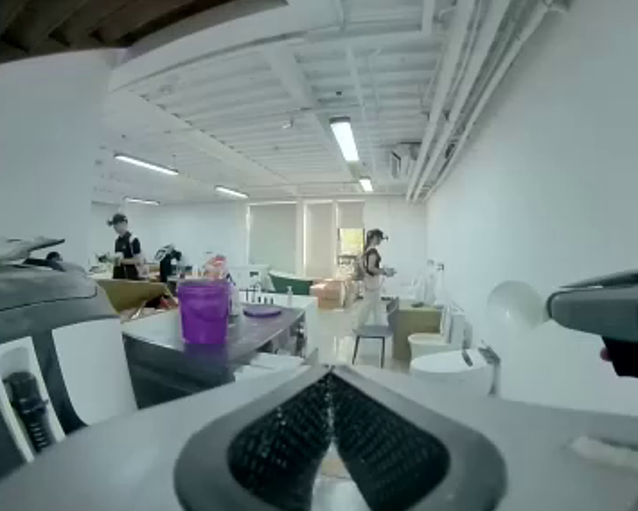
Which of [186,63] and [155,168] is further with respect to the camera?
[155,168]

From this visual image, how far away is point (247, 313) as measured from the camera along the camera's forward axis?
1.05m

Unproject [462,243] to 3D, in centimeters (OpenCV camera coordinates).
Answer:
(162.7, -11.3, 285.4)

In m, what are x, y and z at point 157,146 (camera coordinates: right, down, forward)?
(-2.392, -1.562, 3.457)

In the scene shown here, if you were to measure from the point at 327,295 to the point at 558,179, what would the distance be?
4662mm

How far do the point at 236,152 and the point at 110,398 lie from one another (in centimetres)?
402.7

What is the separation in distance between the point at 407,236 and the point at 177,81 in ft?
14.06

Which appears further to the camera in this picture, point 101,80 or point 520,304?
point 101,80

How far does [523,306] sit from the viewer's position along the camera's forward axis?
0.596 feet

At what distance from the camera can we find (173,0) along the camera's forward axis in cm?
92.8

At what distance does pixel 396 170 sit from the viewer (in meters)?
3.96

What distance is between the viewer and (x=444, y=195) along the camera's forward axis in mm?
3682

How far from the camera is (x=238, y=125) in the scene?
2.99 meters

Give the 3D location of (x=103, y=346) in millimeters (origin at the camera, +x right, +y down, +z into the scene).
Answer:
(-394, 174, 416)

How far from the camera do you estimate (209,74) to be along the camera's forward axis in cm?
191.8

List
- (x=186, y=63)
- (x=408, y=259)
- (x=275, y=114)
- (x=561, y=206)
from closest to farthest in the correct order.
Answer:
1. (x=561, y=206)
2. (x=186, y=63)
3. (x=275, y=114)
4. (x=408, y=259)

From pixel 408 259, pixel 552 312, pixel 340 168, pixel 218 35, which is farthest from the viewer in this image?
pixel 408 259

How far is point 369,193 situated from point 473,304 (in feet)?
10.19

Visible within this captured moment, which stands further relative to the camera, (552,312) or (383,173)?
(383,173)

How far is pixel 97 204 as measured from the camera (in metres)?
4.07

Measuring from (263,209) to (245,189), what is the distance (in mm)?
646

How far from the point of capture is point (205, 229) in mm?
5388

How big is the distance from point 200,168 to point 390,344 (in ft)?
13.42
